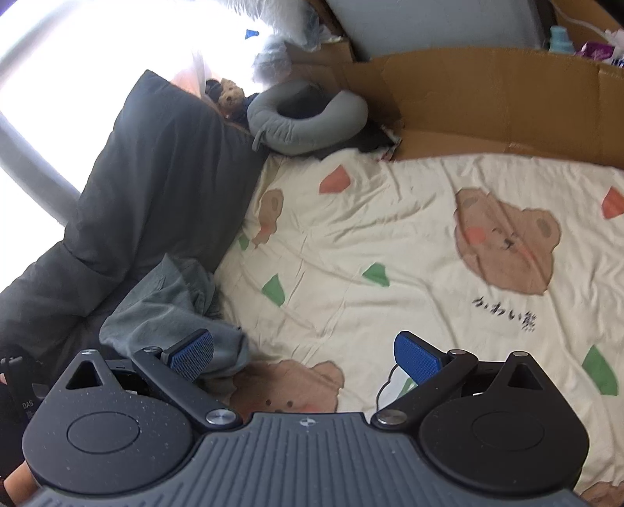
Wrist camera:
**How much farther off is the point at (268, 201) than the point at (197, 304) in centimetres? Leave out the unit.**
9.1

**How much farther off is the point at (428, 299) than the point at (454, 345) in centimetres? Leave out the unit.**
5.7

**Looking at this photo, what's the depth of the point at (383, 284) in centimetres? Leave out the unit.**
45.0

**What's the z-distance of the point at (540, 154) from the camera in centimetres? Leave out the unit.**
40.9

